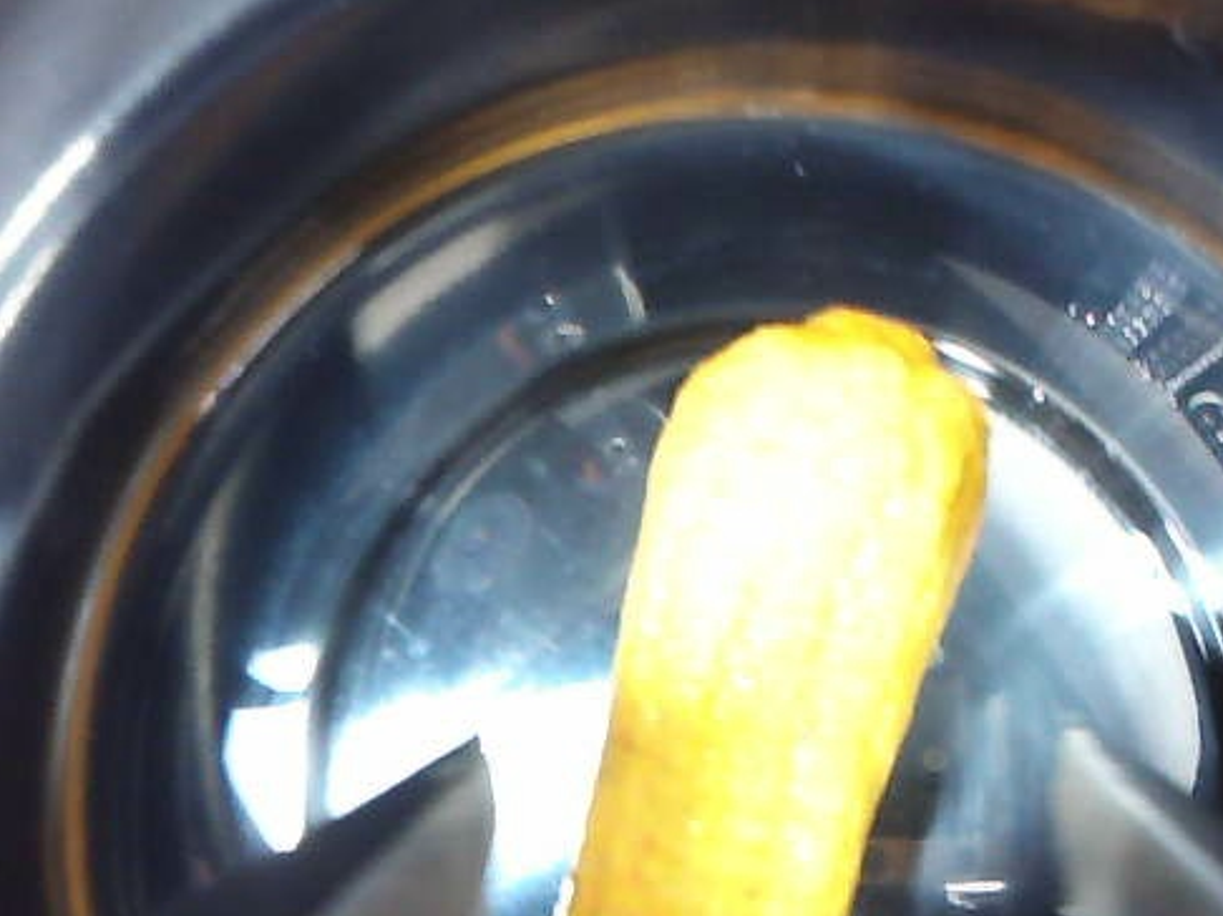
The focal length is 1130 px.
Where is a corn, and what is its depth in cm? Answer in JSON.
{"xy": [791, 768], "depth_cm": 11.7}
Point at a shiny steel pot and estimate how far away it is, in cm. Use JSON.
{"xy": [207, 237], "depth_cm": 12.8}
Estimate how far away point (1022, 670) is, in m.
0.18
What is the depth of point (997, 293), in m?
0.17
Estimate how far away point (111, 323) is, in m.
0.12
